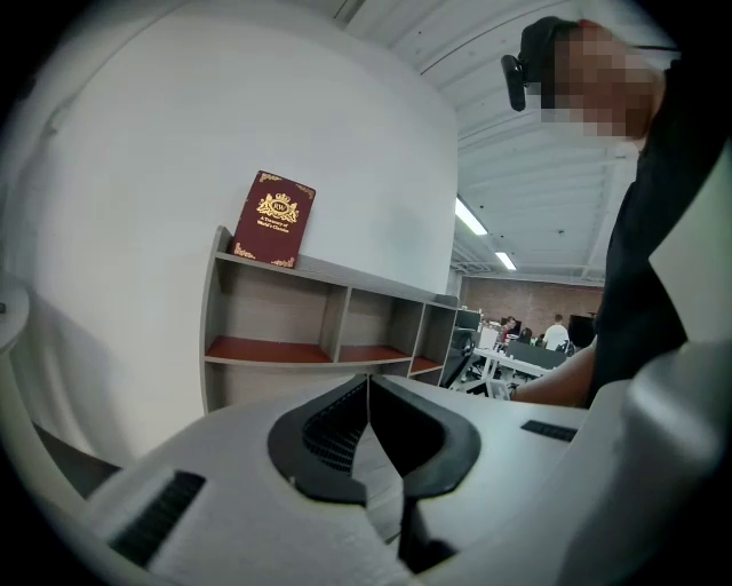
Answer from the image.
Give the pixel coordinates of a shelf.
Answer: <308, 333>
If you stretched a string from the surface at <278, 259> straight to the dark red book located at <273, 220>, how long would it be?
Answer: approximately 3.8in
